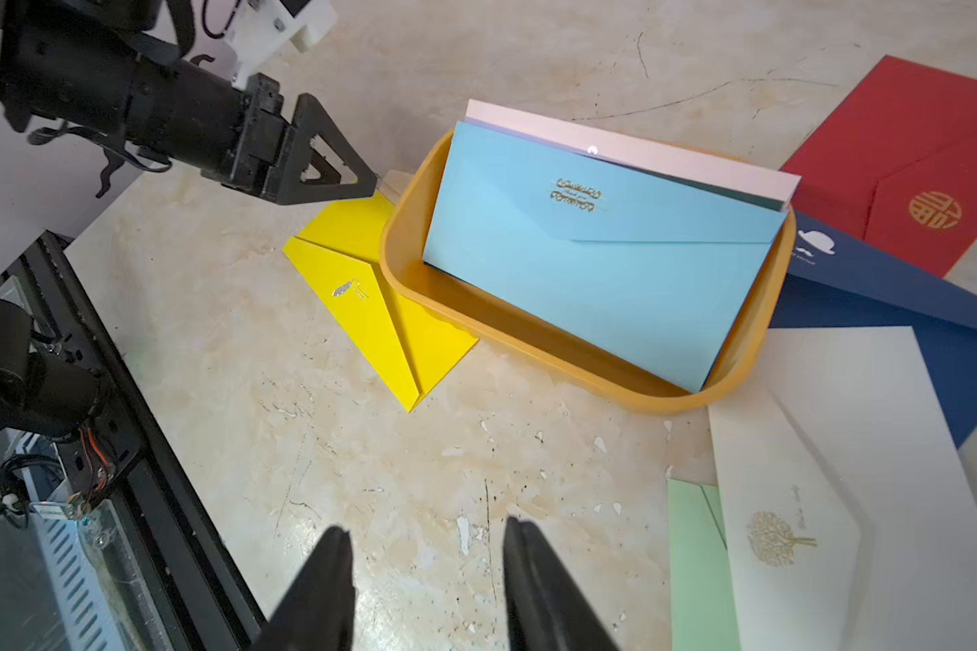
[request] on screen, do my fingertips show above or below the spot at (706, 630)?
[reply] Above.
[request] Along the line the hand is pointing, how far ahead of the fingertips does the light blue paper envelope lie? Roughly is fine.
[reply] ~0.21 m.
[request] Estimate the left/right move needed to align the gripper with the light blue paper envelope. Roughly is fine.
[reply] 0.13 m right.
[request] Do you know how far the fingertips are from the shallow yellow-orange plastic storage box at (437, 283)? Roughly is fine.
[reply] ~0.29 m.
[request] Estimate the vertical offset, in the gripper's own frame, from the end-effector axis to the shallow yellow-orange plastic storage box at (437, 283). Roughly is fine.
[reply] 0.08 m down.
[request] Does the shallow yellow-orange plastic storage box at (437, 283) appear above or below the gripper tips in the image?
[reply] Above.
